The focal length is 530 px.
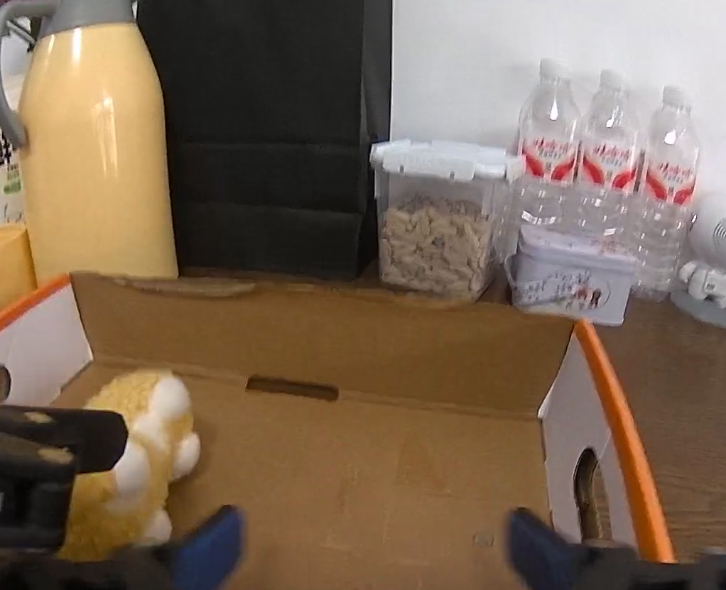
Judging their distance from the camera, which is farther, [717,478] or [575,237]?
[575,237]

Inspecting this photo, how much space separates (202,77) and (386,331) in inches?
13.70

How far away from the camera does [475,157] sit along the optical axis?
0.44 metres

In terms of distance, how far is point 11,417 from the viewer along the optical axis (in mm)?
94

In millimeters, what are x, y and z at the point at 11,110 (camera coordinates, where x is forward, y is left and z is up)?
(336, 276, 161)

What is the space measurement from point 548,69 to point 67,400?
50.4cm

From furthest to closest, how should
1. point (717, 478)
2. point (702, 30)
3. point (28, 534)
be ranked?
point (702, 30)
point (717, 478)
point (28, 534)

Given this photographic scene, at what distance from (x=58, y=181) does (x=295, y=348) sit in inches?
10.08

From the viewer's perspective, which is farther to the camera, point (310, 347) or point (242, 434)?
point (310, 347)

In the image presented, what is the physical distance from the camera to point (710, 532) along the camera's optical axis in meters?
0.21

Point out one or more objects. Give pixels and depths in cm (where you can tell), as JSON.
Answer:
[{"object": "small tin", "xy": [575, 275], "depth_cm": 43.1}, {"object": "clear food container", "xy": [437, 219]}, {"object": "open cardboard box", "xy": [376, 332], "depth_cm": 30.0}, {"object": "black paper bag", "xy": [270, 118], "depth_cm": 47.3}]

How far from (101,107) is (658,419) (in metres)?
0.47

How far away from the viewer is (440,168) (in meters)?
0.42

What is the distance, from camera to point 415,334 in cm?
29.6

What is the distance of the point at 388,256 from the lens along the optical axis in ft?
1.57

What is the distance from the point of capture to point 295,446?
0.903 ft

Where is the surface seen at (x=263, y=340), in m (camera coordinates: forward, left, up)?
(0.317, 0.060, -0.027)

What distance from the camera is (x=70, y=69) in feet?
1.17
